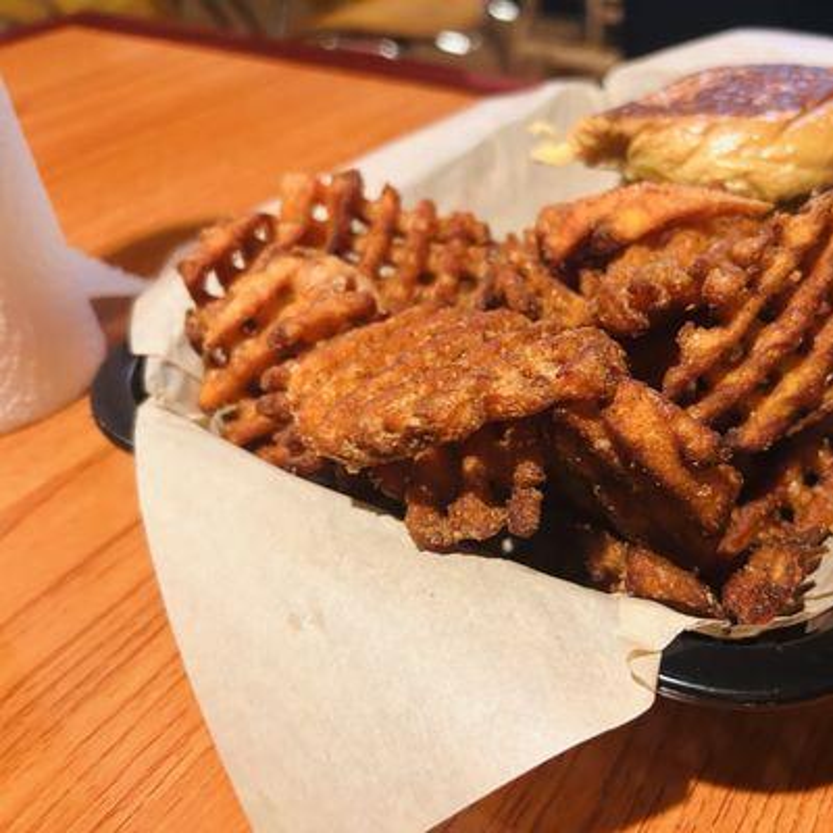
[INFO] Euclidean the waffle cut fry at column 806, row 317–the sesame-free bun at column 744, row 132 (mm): 78
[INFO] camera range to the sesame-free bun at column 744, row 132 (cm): 32.2
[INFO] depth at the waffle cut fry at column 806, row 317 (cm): 26.0
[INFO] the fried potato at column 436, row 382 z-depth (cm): 24.4
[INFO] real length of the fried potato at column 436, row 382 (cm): 6.4
